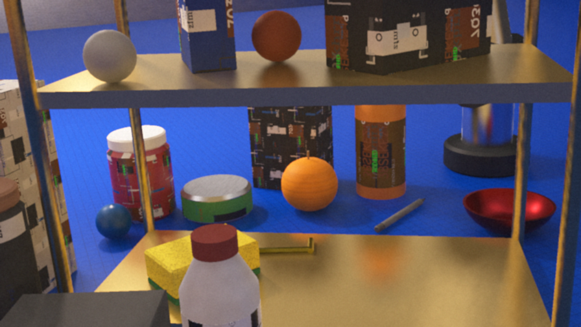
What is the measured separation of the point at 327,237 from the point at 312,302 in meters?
0.13

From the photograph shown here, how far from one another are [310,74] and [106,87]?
0.15 meters

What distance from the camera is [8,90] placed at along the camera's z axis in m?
0.54

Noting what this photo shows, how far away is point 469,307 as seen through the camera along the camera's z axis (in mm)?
509

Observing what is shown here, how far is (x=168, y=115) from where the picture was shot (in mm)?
1263

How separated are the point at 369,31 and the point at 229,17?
0.12 metres

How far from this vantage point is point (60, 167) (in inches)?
38.22

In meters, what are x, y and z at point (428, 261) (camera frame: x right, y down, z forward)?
(0.128, 0.092, 0.588)

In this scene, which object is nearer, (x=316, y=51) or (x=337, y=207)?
(x=316, y=51)

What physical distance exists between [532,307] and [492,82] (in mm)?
201

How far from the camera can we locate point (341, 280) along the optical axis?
563 mm

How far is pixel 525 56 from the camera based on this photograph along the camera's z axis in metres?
0.50

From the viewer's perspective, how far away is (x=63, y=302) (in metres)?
0.46

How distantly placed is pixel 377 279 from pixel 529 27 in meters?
0.26

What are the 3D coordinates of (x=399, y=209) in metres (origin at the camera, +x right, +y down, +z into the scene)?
(0.129, 0.055, 0.743)

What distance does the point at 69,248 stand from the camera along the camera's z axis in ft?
2.05

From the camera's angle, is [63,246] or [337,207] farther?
[337,207]

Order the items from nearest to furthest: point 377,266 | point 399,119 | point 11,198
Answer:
point 11,198 < point 377,266 < point 399,119

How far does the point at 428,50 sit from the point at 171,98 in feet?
0.64

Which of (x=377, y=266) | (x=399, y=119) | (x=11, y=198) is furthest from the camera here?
(x=399, y=119)

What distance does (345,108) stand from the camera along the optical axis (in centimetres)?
124.1

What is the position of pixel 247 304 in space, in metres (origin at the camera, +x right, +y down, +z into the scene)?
(-0.027, 0.089, 0.400)
